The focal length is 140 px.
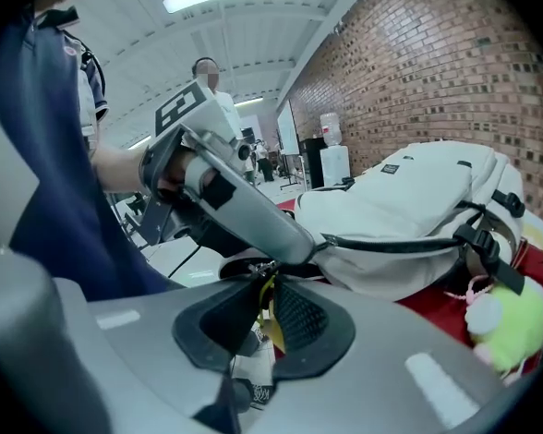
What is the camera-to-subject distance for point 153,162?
97 millimetres

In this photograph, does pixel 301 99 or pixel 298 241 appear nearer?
pixel 298 241

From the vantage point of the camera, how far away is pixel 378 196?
0.217 m

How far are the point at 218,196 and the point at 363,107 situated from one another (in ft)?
6.393

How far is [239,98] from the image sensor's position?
128.68 inches

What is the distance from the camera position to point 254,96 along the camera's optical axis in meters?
3.332

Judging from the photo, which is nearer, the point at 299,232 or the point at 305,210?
the point at 299,232

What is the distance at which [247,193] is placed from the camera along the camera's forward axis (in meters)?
0.098

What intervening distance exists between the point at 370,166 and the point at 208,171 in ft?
6.364

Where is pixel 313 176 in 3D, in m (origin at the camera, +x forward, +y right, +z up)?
(2.321, 0.740, 0.699)

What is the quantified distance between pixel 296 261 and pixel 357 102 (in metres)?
2.016

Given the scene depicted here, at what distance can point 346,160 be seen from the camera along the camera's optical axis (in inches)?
65.62

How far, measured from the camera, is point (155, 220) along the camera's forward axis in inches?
4.49

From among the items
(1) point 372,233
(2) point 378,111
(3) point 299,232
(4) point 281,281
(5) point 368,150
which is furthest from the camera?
(5) point 368,150

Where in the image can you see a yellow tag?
[269,321]

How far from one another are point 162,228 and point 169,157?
0.069m

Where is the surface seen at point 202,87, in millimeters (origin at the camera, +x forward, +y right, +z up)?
(93, -66, 124)

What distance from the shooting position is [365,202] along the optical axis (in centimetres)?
22.1
